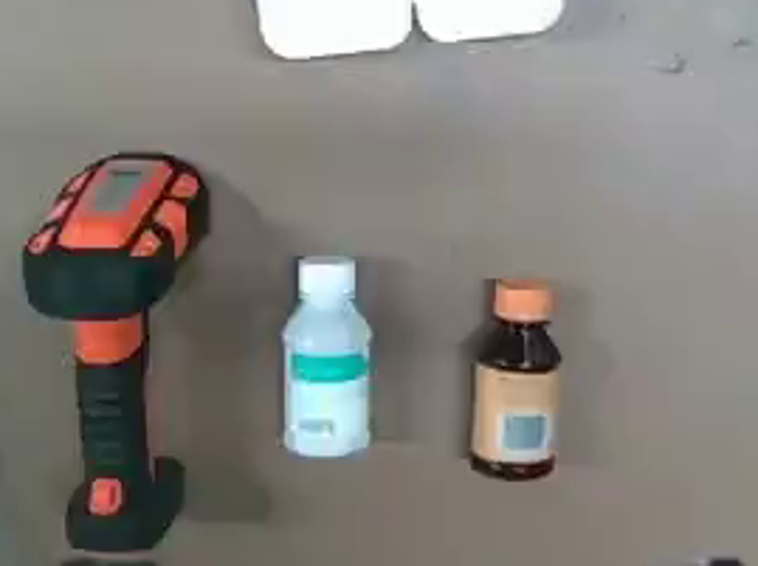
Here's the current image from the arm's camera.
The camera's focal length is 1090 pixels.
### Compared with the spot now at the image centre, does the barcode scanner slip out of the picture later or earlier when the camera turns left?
later

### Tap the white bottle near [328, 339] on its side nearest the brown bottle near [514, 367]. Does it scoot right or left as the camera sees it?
left

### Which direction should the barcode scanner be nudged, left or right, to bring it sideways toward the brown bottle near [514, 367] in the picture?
right

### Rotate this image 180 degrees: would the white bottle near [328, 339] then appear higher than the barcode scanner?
yes

